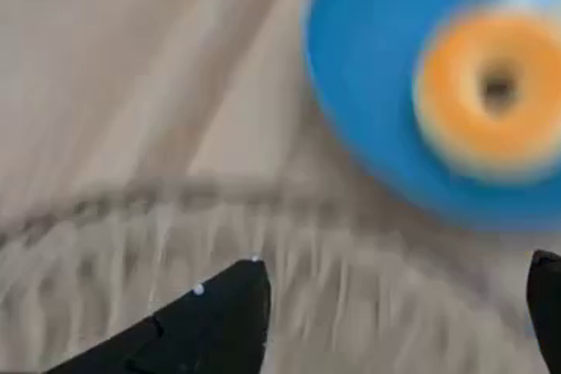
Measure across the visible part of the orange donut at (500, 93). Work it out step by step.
Actual span ~ 7.8 cm
Opposite edges: (493, 178), (509, 11)
Span in pixels = sqrt((509 - 493)**2 + (178 - 11)**2) = 168 px
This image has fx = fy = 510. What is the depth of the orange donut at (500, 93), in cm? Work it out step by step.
Distance from the camera = focal length * actual span / span in pixels = 510 * 7.8 / 168 = 23.7 cm
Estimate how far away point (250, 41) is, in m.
0.27
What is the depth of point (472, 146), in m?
0.22
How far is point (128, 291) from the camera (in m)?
0.20
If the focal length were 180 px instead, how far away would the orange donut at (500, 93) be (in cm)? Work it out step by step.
Distance from the camera = focal length * actual span / span in pixels = 180 * 7.8 / 168 = 8.4 cm
